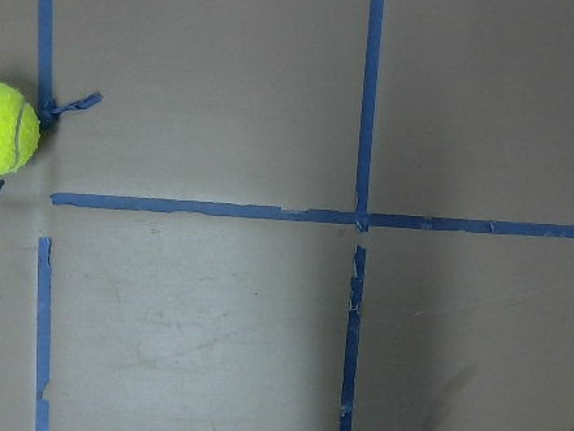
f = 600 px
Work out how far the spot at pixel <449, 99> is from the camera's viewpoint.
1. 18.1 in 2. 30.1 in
1

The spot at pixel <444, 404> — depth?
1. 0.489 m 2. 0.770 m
1

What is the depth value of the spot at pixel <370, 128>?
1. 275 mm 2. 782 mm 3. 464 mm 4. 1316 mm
3

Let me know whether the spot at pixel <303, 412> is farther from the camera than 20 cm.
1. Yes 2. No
1

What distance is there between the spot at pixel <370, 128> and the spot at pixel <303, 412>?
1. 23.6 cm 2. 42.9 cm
1

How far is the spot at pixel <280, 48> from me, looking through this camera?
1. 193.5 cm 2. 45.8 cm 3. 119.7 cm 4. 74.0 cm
2

